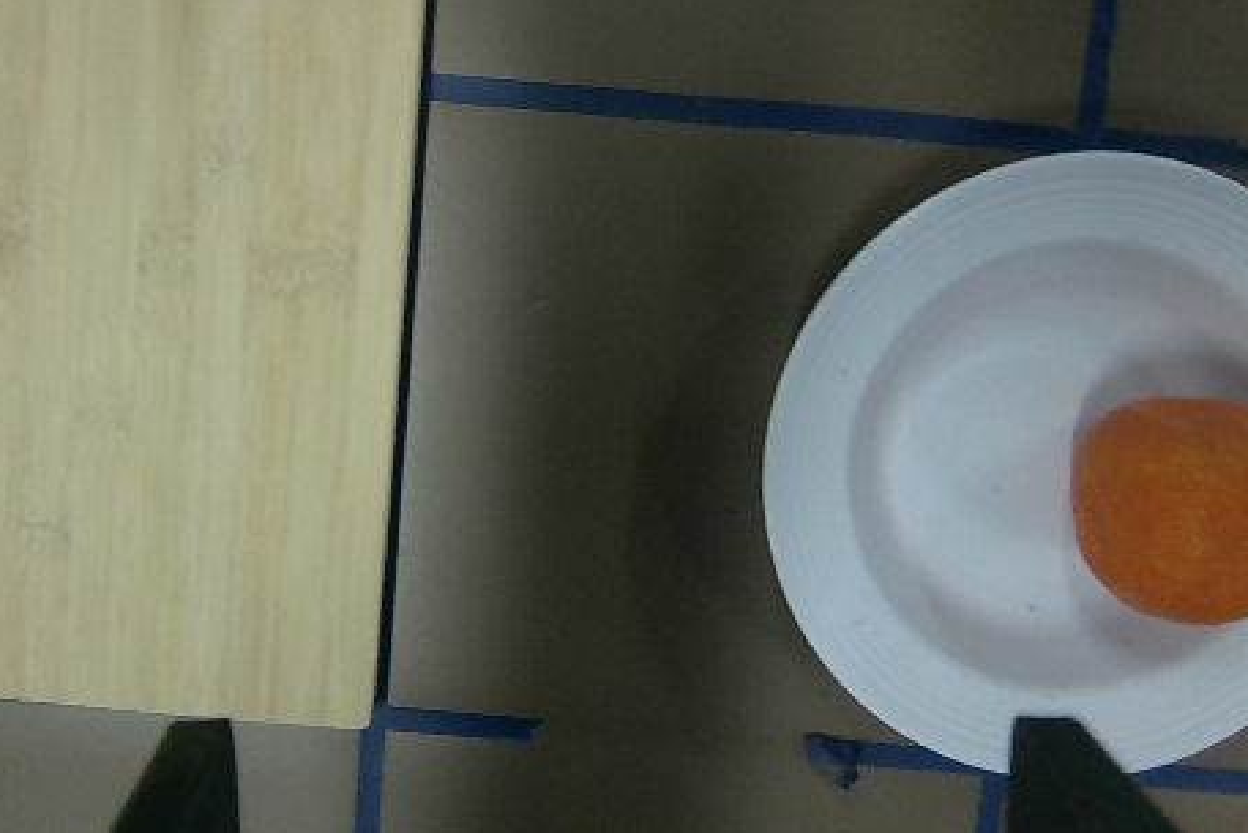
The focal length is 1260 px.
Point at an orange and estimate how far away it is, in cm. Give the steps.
Pixel: (1194, 503)
Endpoints: (1193, 400), (1193, 621)
Apparent size = 621 - 400 = 221 px
True size ~ 7.5 cm
Distance = focal length * true size / apparent size = 1260 * 7.5 / 221 = 42.8 cm
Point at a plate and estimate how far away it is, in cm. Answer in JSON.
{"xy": [1055, 290], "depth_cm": 45.8}
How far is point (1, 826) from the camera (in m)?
0.496
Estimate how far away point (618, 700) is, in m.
0.491
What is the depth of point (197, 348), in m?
0.461
